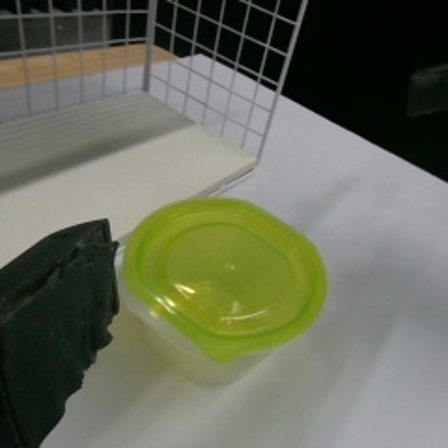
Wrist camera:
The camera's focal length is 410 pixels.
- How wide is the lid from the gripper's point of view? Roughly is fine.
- Approx. 99 mm
